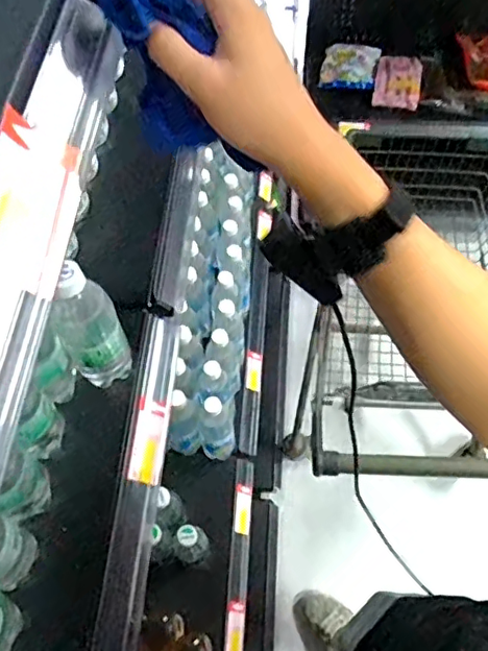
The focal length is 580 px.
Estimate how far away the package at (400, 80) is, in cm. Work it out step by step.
Edge pixels: (397, 56), (397, 109)
Actual size: about 16.1 cm
Size in the image = 109 - 56 = 53 px
Depth = focal length * actual size / size in the image = 580 * 16.1 / 53 = 176.2 cm
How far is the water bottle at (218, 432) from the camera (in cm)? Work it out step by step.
Edge pixels: (217, 396), (218, 460)
Actual size: about 12.1 cm
Size in the image = sqrt((218 - 217)^2 + (460 - 396)^2) = 64 px
Depth = focal length * actual size / size in the image = 580 * 12.1 / 64 = 109.7 cm
